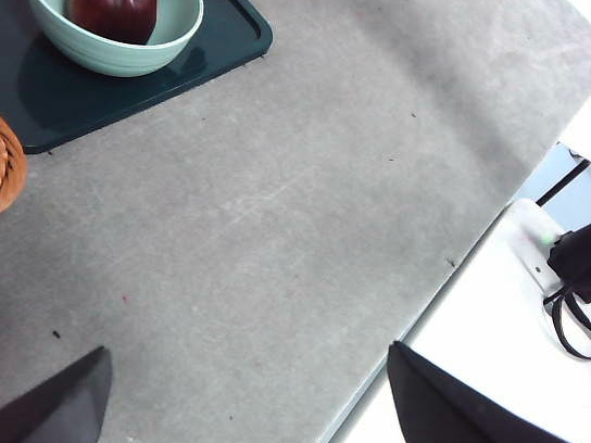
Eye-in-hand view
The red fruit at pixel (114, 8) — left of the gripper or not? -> yep
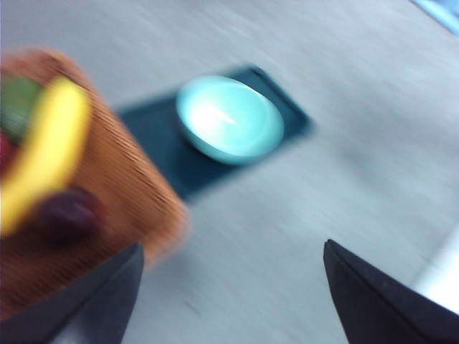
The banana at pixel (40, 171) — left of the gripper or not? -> yep
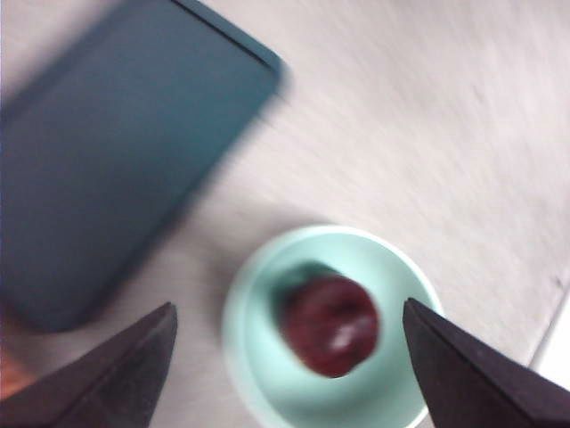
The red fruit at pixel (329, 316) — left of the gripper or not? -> nope
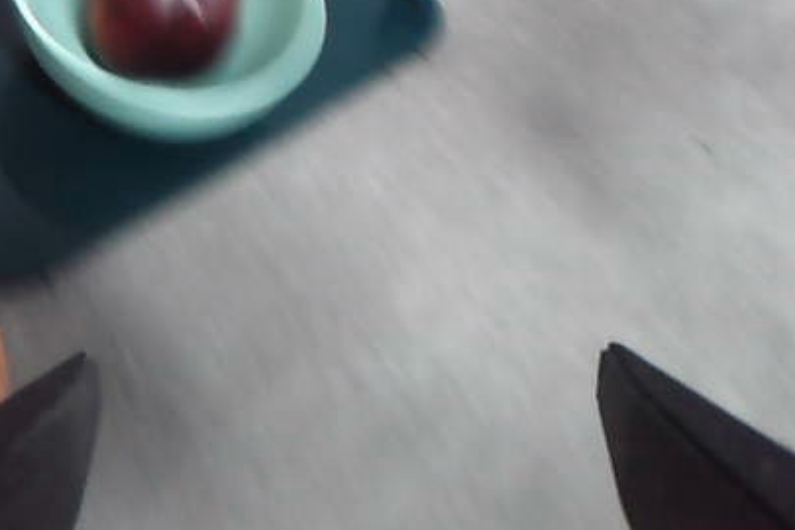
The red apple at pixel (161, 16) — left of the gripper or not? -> yep
